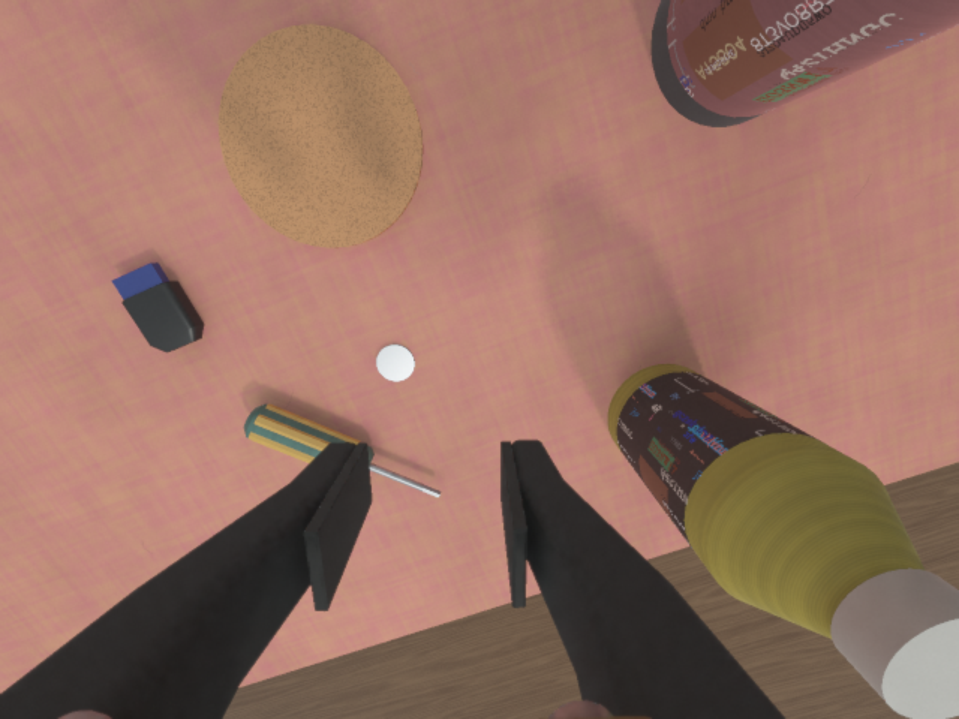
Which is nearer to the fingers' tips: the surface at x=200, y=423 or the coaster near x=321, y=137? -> coaster near x=321, y=137
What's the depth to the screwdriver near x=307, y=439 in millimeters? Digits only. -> 201
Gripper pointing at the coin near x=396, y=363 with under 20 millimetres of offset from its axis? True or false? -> False.
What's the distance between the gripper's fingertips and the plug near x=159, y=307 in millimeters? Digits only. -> 176
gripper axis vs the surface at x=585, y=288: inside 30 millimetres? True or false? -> False.
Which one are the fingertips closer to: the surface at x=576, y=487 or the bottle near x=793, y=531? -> bottle near x=793, y=531
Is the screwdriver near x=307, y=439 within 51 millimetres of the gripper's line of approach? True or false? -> False.
